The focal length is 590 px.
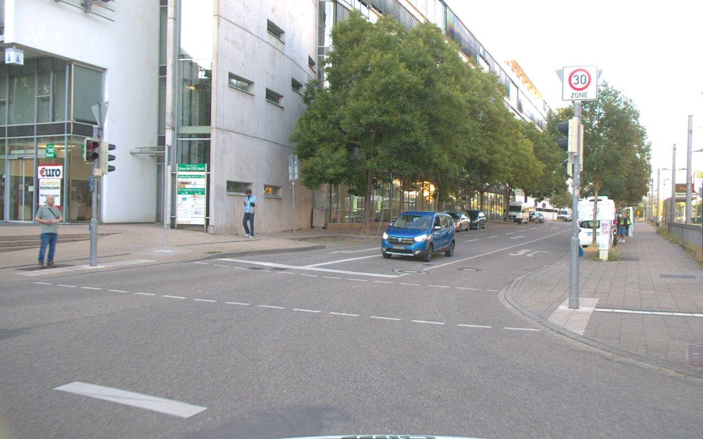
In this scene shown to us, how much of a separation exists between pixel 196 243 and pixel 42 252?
17.2ft

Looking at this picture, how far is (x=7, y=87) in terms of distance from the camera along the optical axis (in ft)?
86.0

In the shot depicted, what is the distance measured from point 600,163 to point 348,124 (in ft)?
36.1

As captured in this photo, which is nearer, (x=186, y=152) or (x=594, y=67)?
(x=594, y=67)

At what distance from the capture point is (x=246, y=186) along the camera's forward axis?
26734 millimetres

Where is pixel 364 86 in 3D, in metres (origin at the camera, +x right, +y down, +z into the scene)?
(0.32, -5.77, 27.54)

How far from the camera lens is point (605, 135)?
25464 millimetres

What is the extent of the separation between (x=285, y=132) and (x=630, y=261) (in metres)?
16.8

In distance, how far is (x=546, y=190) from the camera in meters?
66.8

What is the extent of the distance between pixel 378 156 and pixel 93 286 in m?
18.5

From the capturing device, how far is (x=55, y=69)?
79.9 feet

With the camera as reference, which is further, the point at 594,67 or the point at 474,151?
the point at 474,151

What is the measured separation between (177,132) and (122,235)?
531cm

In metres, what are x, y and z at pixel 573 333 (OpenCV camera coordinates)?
(2.99, 1.55, 8.16)

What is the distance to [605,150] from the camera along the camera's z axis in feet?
83.1

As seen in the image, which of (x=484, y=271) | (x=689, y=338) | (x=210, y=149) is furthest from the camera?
(x=210, y=149)

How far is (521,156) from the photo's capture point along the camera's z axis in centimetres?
5276

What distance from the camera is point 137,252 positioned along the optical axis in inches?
732

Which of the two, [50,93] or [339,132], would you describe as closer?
[50,93]

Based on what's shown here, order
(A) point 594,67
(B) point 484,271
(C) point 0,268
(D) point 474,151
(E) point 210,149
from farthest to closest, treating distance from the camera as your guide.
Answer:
(D) point 474,151
(E) point 210,149
(B) point 484,271
(C) point 0,268
(A) point 594,67

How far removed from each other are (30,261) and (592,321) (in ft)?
46.1

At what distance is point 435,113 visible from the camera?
27.3 metres

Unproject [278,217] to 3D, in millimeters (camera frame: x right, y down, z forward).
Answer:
(-3882, 65, 29112)
